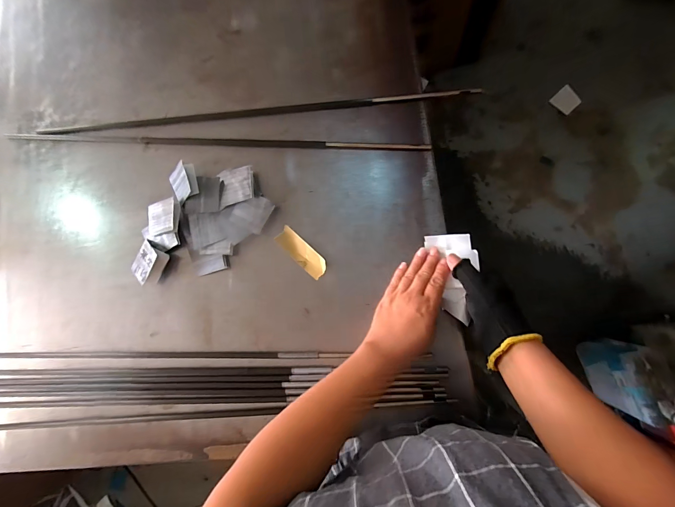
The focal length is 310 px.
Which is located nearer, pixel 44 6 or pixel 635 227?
pixel 44 6

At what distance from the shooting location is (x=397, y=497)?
21.1cm

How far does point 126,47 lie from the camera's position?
0.54 m

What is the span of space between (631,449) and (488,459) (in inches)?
6.58

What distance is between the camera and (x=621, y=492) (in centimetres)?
26.3

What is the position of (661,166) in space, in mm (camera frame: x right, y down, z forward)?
(1341, -361, 1264)

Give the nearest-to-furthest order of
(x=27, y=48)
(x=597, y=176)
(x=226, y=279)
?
(x=226, y=279), (x=27, y=48), (x=597, y=176)

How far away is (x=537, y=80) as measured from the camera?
134.4cm

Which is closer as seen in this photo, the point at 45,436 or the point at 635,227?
the point at 45,436

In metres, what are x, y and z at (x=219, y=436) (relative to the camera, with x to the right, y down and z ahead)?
(-0.175, 0.272, 0.455)

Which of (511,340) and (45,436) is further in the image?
(45,436)

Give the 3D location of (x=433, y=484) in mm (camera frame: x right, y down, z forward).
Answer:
(68, 164, 217)

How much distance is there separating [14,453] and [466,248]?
0.77 m

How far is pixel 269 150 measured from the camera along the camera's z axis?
48.7cm

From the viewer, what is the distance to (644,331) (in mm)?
1067

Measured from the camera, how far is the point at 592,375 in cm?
106.1

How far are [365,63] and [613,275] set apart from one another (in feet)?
4.32

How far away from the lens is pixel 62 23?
21.91 inches

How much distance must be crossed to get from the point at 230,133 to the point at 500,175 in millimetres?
1152

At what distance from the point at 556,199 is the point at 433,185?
3.755 feet

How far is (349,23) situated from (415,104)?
176 mm

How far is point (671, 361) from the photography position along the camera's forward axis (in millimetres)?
984

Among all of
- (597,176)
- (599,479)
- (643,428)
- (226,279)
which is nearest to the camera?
(599,479)
